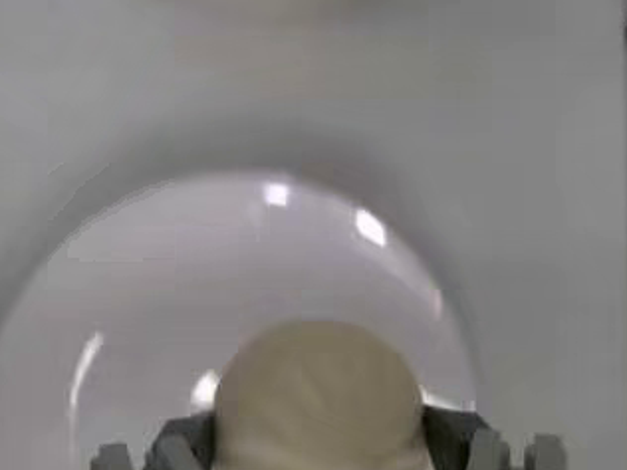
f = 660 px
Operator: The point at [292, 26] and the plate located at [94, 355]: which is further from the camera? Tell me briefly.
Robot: The point at [292, 26], by depth.
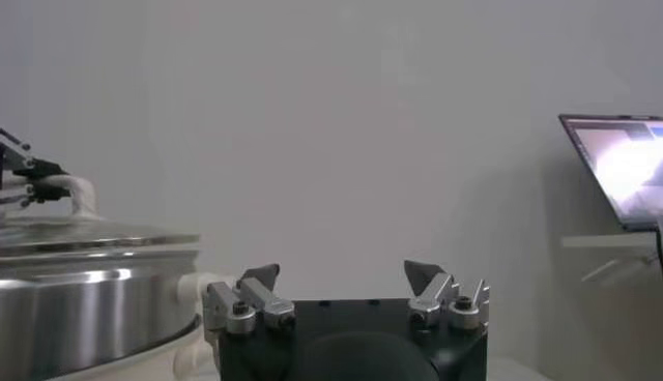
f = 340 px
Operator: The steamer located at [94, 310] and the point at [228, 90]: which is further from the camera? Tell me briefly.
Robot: The point at [228, 90], by depth.
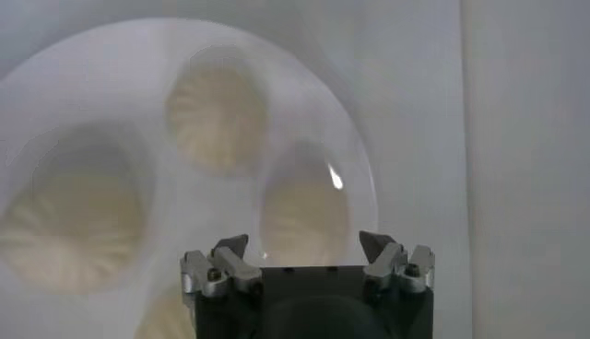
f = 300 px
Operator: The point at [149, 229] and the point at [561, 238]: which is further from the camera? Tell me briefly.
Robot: The point at [561, 238], by depth.
